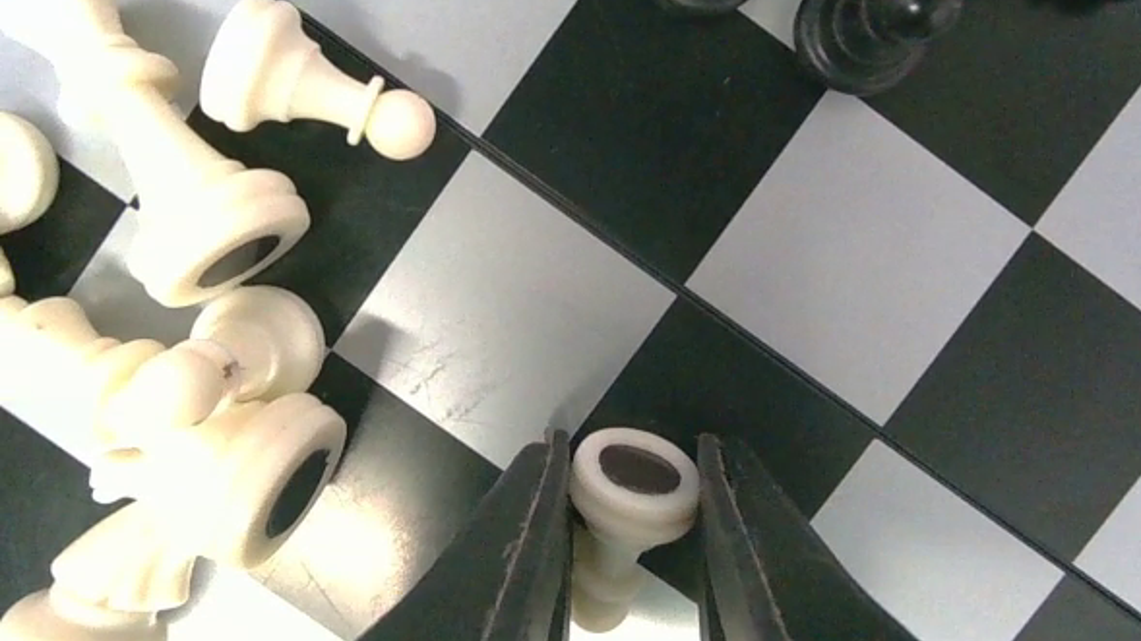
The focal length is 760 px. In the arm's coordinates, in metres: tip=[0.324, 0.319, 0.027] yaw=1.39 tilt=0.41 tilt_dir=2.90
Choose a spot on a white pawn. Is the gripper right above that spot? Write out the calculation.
White pawn: pixel (634, 487)
Spot straight below the gripper: (634, 481)
Error right in the picture ~ -0.001 m
Error up in the picture ~ 0.004 m
Picture right, in the arm's axes = (cos(yaw), sin(yaw)) = (cos(1.39), sin(1.39)) = (0.180, 0.984)
Picture up, in the arm's axes = (-sin(yaw), cos(yaw)) = (-0.984, 0.180)
Move = error right * picture right + error up * picture up = -0.001 * (0.180, 0.984) + 0.004 * (-0.984, 0.180) = (-0.004, 0.000) m
Goal = tip + move = (0.324, 0.319) + (-0.004, 0.000) = (0.320, 0.319) m
Distance to move = sqrt((-0.004)**2 + 0.000**2) = 0.004 m
Lined up (within 0.02 m)? 0.004 < 0.02, so yes
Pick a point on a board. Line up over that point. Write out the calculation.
Board: pixel (950, 291)
Spot straight below the gripper: (634, 481)
Error right in the picture ~ 0.040 m
Error up in the picture ~ 0.024 m
Picture right, in the arm's axes = (cos(yaw), sin(yaw)) = (cos(1.39), sin(1.39)) = (0.180, 0.984)
Picture up, in the arm's axes = (-sin(yaw), cos(yaw)) = (-0.984, 0.180)
Move = error right * picture right + error up * picture up = 0.040 * (0.180, 0.984) + 0.024 * (-0.984, 0.180) = (-0.016, 0.044) m
Goal = tip + move = (0.324, 0.319) + (-0.016, 0.044) = (0.308, 0.363) m
Distance to move = sqrt((-0.016)**2 + 0.044**2) = 0.047 m
Lined up already (within 0.02 m)? 0.047 >= 0.02, so no
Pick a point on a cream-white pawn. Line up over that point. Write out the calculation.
Cream-white pawn: pixel (264, 74)
Spot straight below the gripper: (634, 481)
Error right in the picture ~ -0.040 m
Error up in the picture ~ 0.050 m
Picture right, in the arm's axes = (cos(yaw), sin(yaw)) = (cos(1.39), sin(1.39)) = (0.180, 0.984)
Picture up, in the arm's axes = (-sin(yaw), cos(yaw)) = (-0.984, 0.180)
Move = error right * picture right + error up * picture up = -0.040 * (0.180, 0.984) + 0.050 * (-0.984, 0.180) = (-0.056, -0.030) m
Goal = tip + move = (0.324, 0.319) + (-0.056, -0.030) = (0.268, 0.289) m
Distance to move = sqrt((-0.056)**2 + (-0.030)**2) = 0.064 m
Lined up already (within 0.02 m)? 0.064 >= 0.02, so no
